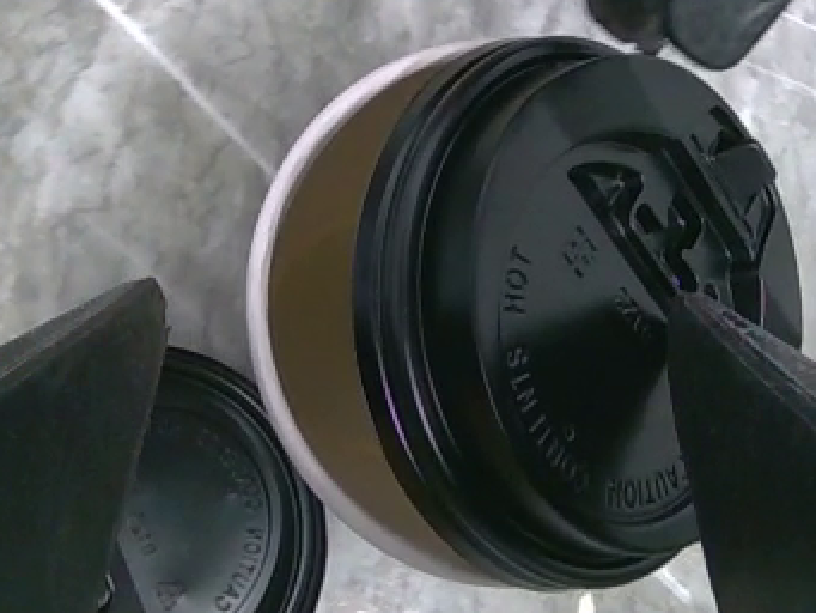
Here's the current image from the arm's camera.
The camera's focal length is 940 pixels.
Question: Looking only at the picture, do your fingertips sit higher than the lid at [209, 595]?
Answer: yes

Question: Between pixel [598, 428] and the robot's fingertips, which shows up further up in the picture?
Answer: the robot's fingertips

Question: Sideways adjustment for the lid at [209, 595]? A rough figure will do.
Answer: 0.05 m left

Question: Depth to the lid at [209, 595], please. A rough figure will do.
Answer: about 0.23 m

